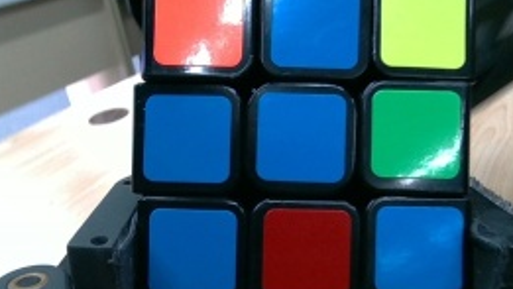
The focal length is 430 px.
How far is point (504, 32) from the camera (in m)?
0.15
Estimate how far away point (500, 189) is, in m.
0.29
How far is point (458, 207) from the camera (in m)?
0.08
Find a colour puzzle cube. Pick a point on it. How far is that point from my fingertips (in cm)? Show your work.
Where the fingertips would meet: at (279, 222), depth ≈ 11.4 cm
Colour puzzle cube: at (303, 93), depth ≈ 7.7 cm
Forward = object depth - fingertip depth = 7.7 - 11.4 = -3.7 cm
Right of the fingertips ≈ 0.1 cm
Down from the fingertips ≈ -2.6 cm
Straight-line distance = √(forward² + right² + down²) = √((-3.7)² + 0.1² + (-2.6)²) = 4.5 cm
